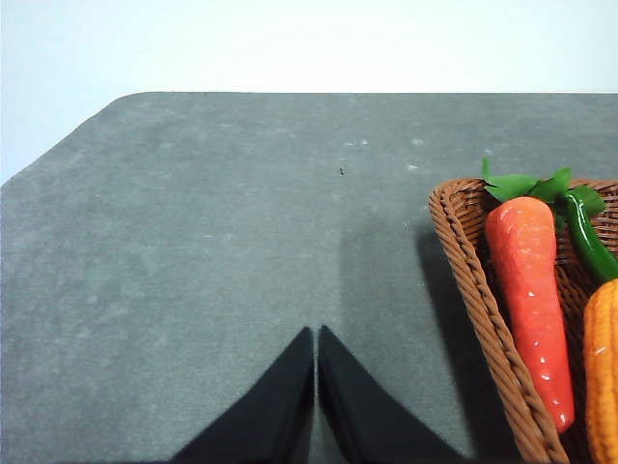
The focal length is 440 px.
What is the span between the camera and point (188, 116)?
63.5cm

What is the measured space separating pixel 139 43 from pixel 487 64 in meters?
0.543

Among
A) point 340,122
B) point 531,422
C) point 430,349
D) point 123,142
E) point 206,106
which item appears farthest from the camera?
point 206,106

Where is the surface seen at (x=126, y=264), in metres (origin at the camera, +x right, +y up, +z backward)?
(-0.151, -0.026, -0.341)

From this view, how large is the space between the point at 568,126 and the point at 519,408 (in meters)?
0.540

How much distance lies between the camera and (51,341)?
27.6cm

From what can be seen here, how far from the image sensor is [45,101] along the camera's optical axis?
721 millimetres

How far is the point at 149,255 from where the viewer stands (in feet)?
1.147

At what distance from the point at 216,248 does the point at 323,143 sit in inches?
9.39

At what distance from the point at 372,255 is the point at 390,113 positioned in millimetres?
349

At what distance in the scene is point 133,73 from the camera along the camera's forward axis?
0.704 metres

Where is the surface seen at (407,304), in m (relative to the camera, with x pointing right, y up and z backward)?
(0.060, -0.051, -0.306)

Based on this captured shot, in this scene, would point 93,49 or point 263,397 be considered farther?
point 93,49

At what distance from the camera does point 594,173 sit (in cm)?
47.5

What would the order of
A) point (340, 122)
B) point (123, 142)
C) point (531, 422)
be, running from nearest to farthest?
point (531, 422) < point (123, 142) < point (340, 122)

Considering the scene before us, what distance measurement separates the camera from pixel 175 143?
54.1 cm

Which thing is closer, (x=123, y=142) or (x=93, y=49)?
(x=123, y=142)

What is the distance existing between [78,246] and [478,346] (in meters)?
0.313

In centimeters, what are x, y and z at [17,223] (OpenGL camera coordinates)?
(-26.6, 0.7, -38.6)

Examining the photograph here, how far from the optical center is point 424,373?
257mm

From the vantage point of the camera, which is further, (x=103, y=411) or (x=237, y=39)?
(x=237, y=39)

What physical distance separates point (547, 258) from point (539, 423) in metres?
0.123

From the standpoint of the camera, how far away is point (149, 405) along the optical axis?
9.43 inches
